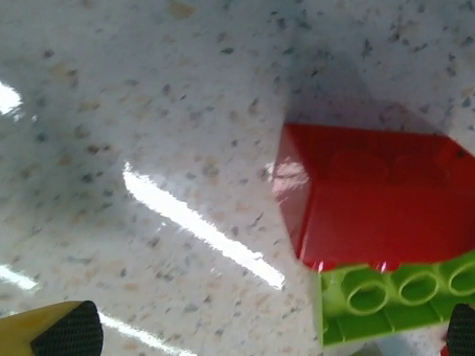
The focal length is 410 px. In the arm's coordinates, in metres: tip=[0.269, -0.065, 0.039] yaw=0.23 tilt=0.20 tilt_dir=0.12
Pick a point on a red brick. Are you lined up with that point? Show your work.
Red brick: at (394, 196)
Where the gripper would land: (254, 242)
Error right in the picture ≈ 0.024 m
Error up in the picture ≈ 0.031 m
Picture right, in the arm's axes = (cos(yaw), sin(yaw)) = (cos(0.23), sin(0.23)) = (0.974, 0.228)
Picture up, in the arm's axes = (-sin(yaw), cos(yaw)) = (-0.228, 0.974)
Move = error right × picture right + error up × picture up = 0.024 × (0.974, 0.228) + 0.031 × (-0.228, 0.974) = (0.016, 0.036) m
Target = tip + move = (0.269, -0.065) + (0.016, 0.036) = (0.285, -0.029) m
Distance to move = √(0.016² + 0.036²) = 0.039 m
Lined up (within 0.02 m)? 0.039 ≥ 0.02, so no
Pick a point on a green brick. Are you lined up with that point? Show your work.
Green brick: at (422, 285)
Where the gripper would land: (254, 242)
Error right in the picture ≈ 0.050 m
Error up in the picture ≈ -0.016 m
Picture right, in the arm's axes = (cos(yaw), sin(yaw)) = (cos(0.23), sin(0.23)) = (0.974, 0.228)
Picture up, in the arm's axes = (-sin(yaw), cos(yaw)) = (-0.228, 0.974)
Move = error right × picture right + error up × picture up = 0.050 × (0.974, 0.228) + (-0.016) × (-0.228, 0.974) = (0.052, -0.004) m
Target = tip + move = (0.269, -0.065) + (0.052, -0.004) = (0.321, -0.069) m
Distance to move = √(0.052² + (-0.004)²) = 0.052 m
Lined up (within 0.02 m)? 0.052 ≥ 0.02, so no
